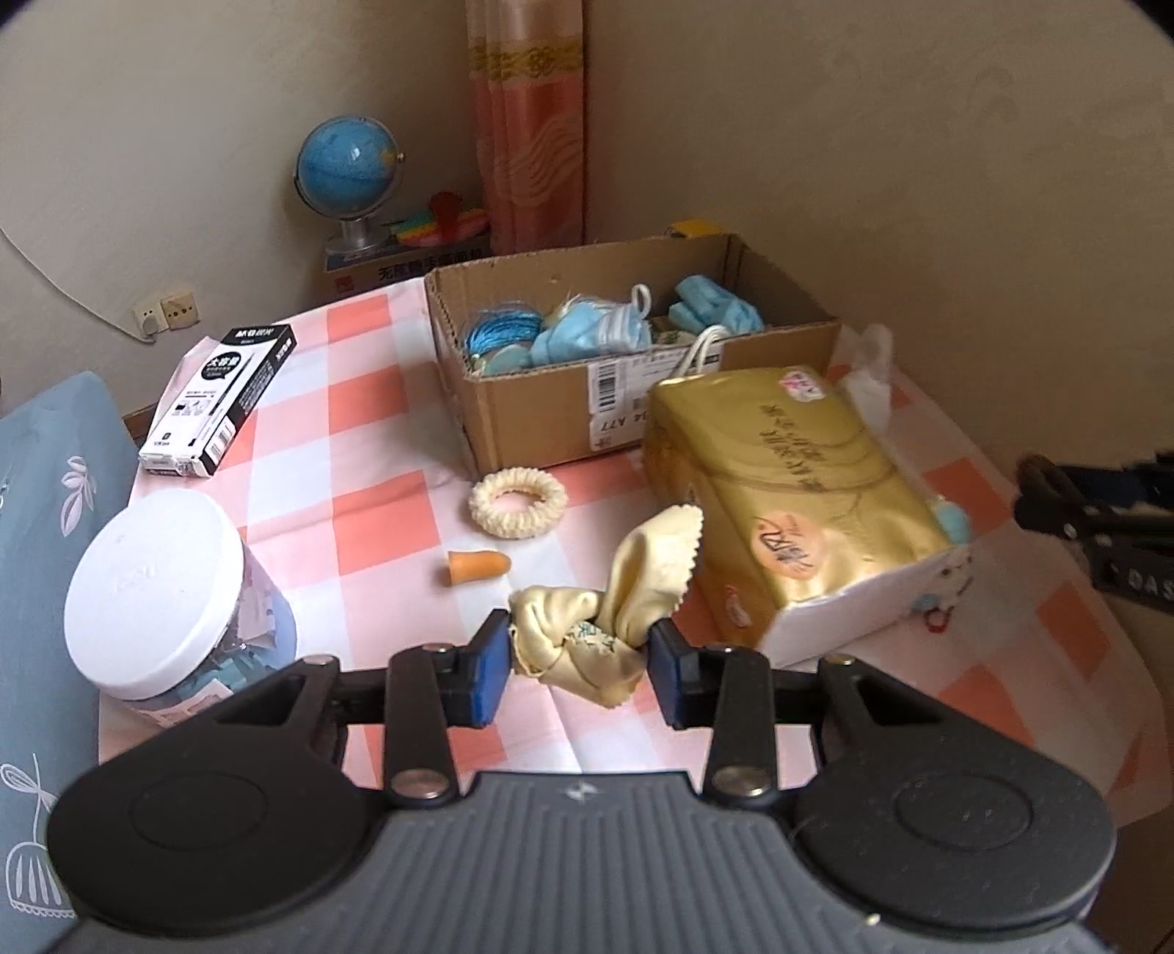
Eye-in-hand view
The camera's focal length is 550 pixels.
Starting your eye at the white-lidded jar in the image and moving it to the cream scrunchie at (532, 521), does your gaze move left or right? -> Right.
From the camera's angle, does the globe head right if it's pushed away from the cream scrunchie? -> No.
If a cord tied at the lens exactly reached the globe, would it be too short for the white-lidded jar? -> No.
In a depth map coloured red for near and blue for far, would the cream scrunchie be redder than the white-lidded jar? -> No.
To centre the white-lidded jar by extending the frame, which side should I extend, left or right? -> Left.
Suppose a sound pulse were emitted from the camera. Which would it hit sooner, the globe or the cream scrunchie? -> The cream scrunchie.
